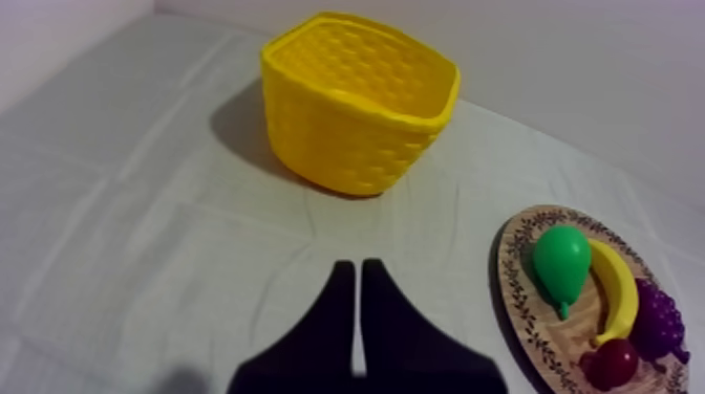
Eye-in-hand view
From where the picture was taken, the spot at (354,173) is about 15.3 in away.
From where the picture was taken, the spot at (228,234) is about 13.7 in away.
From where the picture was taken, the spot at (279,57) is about 15.4 in away.
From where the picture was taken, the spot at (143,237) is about 12.5 in away.
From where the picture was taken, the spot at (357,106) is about 13.0 in away.
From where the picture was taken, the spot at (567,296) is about 14.9 in away.
